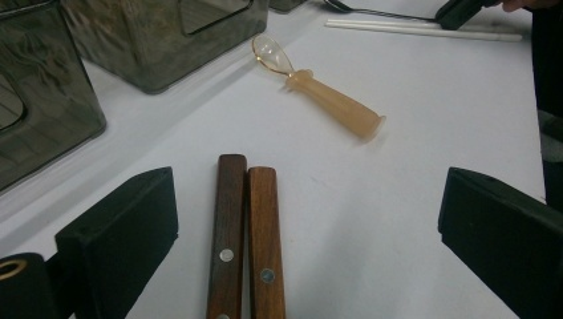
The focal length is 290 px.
<question>How much distance separates the camera from the wooden handles at (264, 238) (cm)? Tell me briefly.</question>
<answer>Looks like 13 cm.</answer>
<question>Camera-to-spot at pixel (295, 243) range (cm)? Tell me briefly.</question>
<answer>Approximately 15 cm.</answer>
<question>depth of the amber spoon at (325, 96)
(Unit: cm) Tell me briefly.</question>
<answer>Its depth is about 21 cm.</answer>
<question>Now determine: the spot at pixel (328, 84) or the spot at pixel (47, 125), which is farther from the camera? Tell me briefly.</question>
<answer>The spot at pixel (328, 84), by depth.</answer>
<question>Answer this for the image: the spot at pixel (239, 88) closer to the camera than the spot at pixel (413, 282)?</question>
<answer>no</answer>
<question>Figure out whether the spot at pixel (331, 221) or the spot at pixel (110, 80) is nearer the camera. Tell me briefly.</question>
<answer>That would be the spot at pixel (331, 221).</answer>
<question>Tell me how far it is between the spot at pixel (239, 88) and the wooden handles at (264, 238). (Unit: cm) Tell me briefly.</question>
<answer>I'd say 13 cm.</answer>
